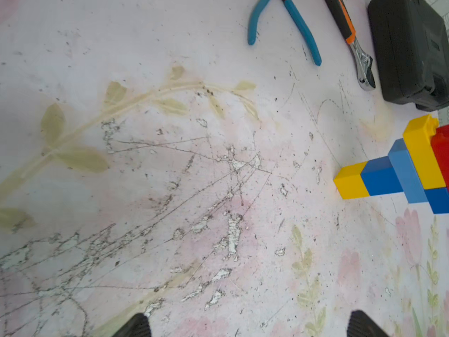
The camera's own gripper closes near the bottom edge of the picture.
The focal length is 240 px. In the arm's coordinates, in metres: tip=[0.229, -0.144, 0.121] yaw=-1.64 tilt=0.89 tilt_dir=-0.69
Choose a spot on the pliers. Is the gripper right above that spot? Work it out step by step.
Pliers: at (318, 60)
Spot straight below the gripper: (166, 289)
Gap right in the image ≈ 0.178 m
Gap up in the image ≈ 0.262 m
Image right, in the arm's axes = (cos(yaw), sin(yaw)) = (cos(-1.64), sin(-1.64)) = (-0.069, -0.998)
Image up, in the arm's axes = (-sin(yaw), cos(yaw)) = (0.998, -0.069)
Move = gap right × image right + gap up × image up = 0.178 × (-0.069, -0.998) + 0.262 × (0.998, -0.069) = (0.249, -0.196) m
New position = tip + move = (0.229, -0.144) + (0.249, -0.196) = (0.478, -0.340) m
Length of the move = √(0.249² + (-0.196)²) = 0.317 m
Lined up (within 0.02 m)? 0.317 ≥ 0.02, so no
